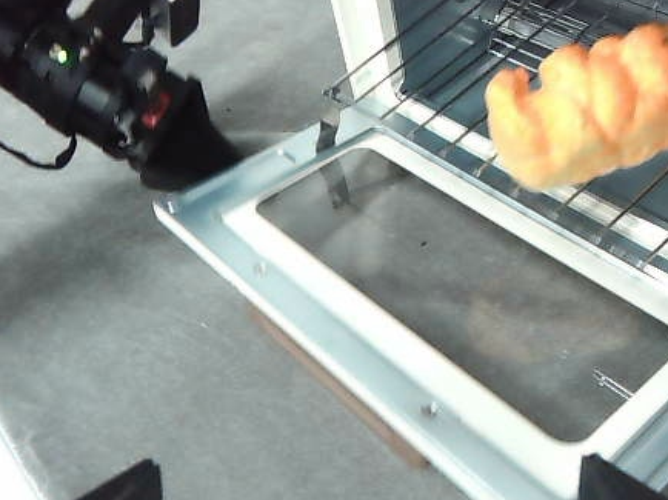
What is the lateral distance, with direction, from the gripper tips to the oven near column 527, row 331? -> It's 0.086 metres right.
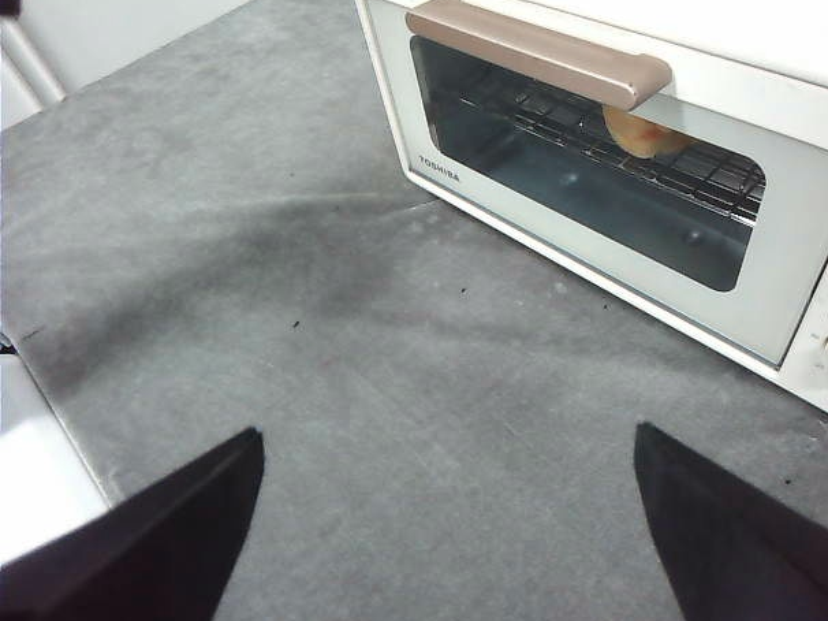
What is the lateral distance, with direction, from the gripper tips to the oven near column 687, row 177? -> It's 0.155 metres right.
